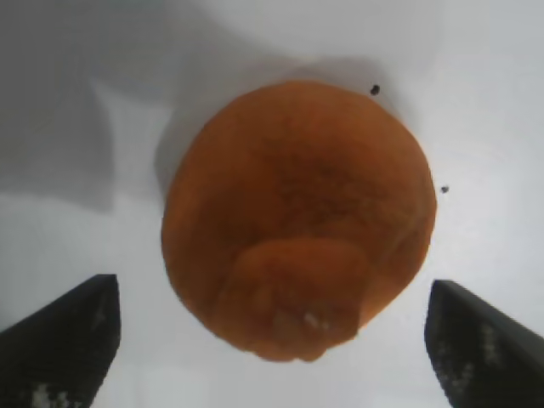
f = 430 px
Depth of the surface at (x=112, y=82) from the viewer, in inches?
That's 4.7 inches.
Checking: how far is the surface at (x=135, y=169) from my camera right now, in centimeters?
Depth: 12.7 centimeters.
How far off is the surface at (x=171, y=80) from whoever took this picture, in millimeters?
Its depth is about 118 millimeters.
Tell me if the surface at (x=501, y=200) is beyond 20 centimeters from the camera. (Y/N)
N
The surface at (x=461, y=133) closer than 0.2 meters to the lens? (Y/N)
Y
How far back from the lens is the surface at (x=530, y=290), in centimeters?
Depth: 13.5 centimeters.
